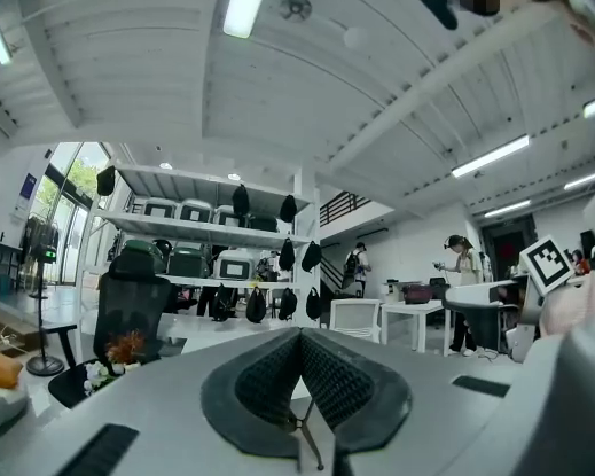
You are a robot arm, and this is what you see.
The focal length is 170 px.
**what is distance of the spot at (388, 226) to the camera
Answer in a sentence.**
In this image, the depth of the spot at (388, 226) is roughly 15.9 ft.

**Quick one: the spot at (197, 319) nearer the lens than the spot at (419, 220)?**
yes

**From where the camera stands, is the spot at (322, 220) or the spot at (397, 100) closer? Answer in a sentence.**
Of the spot at (322, 220) and the spot at (397, 100), the lower depth value goes to the spot at (397, 100).

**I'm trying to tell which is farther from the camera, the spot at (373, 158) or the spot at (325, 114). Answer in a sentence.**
Depth comparison of the spot at (373, 158) and the spot at (325, 114): the farther is the spot at (373, 158).

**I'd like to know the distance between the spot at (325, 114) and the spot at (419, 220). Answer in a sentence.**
The spot at (325, 114) and the spot at (419, 220) sit about 12.5 ft from each other.

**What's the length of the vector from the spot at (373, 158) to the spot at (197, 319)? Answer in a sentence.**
A string stretched from the spot at (373, 158) to the spot at (197, 319) would measure 10.3 ft.

